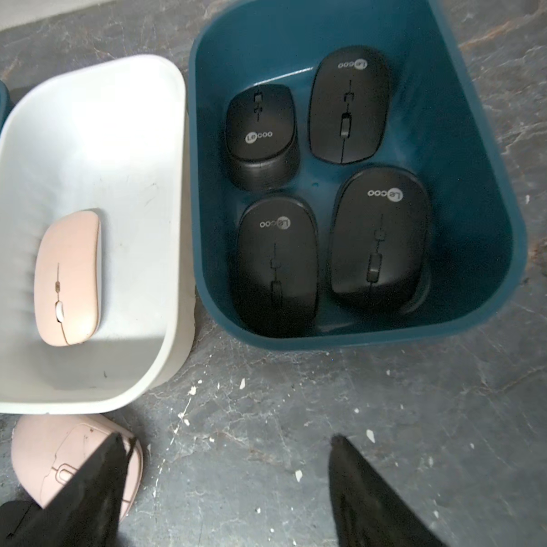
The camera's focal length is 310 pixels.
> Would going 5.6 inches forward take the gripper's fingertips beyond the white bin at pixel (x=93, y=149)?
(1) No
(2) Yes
1
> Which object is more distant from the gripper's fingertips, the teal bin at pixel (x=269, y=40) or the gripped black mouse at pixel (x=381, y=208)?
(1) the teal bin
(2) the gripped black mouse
1
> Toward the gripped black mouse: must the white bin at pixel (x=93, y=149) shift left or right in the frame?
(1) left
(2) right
2
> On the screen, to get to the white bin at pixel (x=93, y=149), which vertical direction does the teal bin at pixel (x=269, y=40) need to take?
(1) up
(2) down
2
